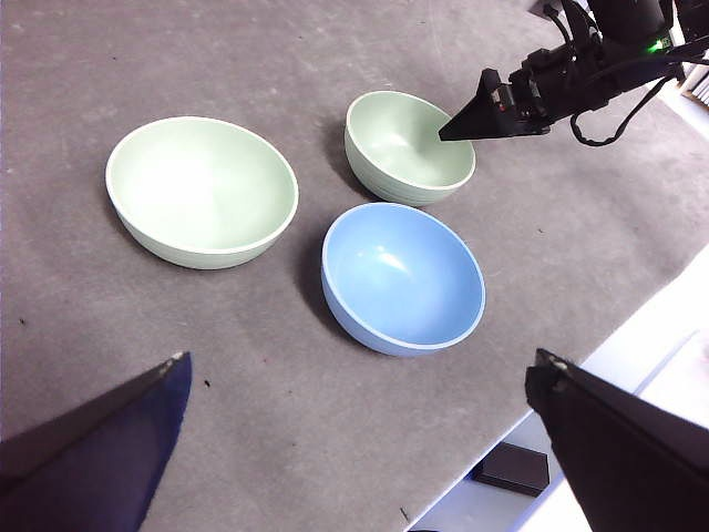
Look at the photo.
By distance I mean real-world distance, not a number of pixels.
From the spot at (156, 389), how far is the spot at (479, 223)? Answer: Estimated: 48.4 cm.
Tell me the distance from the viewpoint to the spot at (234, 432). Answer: 33.6 cm or so.
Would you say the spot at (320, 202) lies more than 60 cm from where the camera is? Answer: No.
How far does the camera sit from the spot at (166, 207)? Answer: Close to 41.3 cm.
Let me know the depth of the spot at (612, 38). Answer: Looks like 40.5 cm.
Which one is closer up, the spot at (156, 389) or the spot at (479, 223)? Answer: Pretty sure it's the spot at (156, 389).
